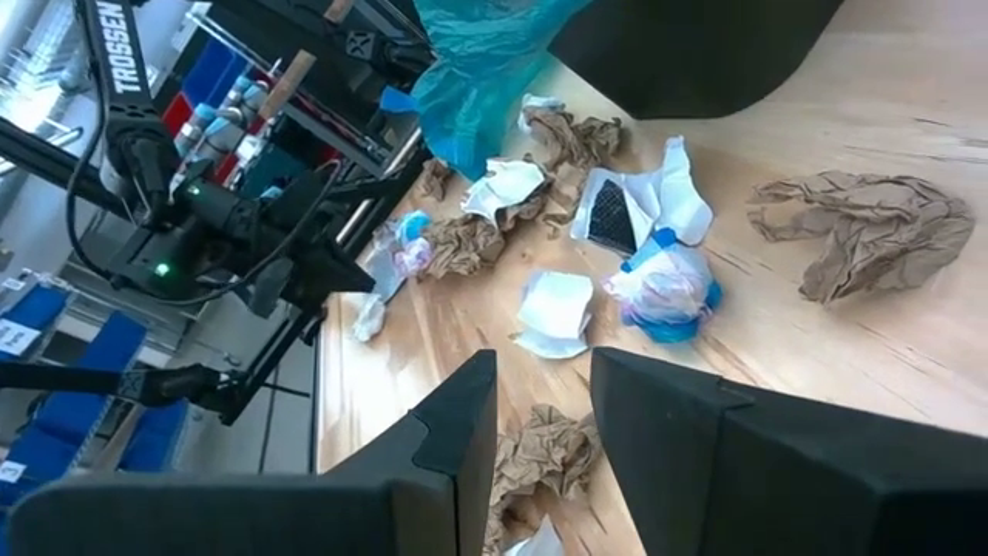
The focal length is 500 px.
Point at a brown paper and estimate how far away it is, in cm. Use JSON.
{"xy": [897, 226], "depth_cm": 18.5}
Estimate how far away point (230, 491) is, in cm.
3.4
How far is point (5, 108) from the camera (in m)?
3.45
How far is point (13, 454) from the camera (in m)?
3.08
